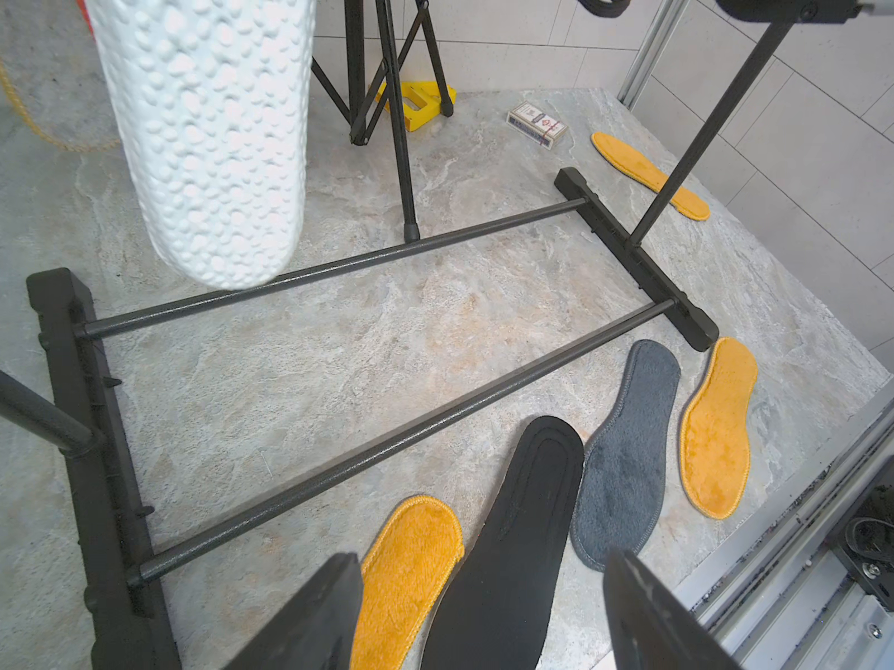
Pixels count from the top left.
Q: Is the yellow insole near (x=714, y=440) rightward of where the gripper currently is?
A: Yes
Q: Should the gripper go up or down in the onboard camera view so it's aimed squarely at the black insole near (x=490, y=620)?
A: down
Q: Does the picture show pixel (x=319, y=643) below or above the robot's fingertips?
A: Below
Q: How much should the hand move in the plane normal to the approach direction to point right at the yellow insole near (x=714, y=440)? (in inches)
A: right 9.6 and down 6.7
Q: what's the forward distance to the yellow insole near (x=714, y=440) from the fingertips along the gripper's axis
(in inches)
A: 9.9
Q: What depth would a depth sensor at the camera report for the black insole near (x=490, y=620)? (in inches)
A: 10.5
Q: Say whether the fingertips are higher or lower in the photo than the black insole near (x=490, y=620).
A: Higher
